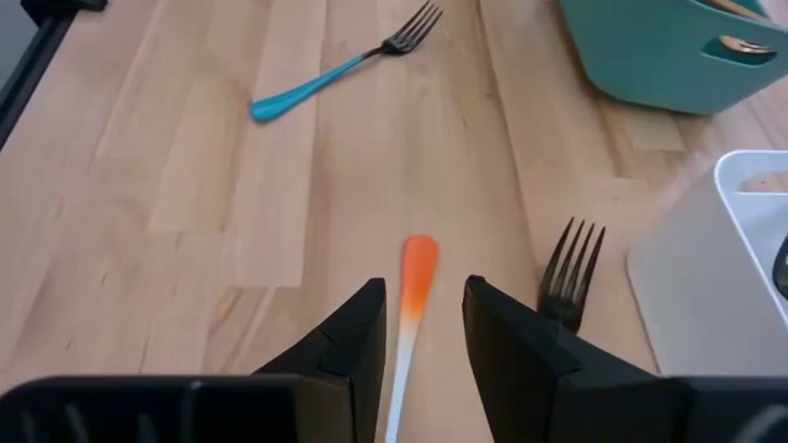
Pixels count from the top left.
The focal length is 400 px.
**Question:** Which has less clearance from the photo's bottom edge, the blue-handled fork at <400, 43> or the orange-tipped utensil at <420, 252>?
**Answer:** The orange-tipped utensil.

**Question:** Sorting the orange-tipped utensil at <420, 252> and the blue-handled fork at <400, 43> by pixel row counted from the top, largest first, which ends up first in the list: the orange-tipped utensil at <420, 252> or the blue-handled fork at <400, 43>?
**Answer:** The orange-tipped utensil.

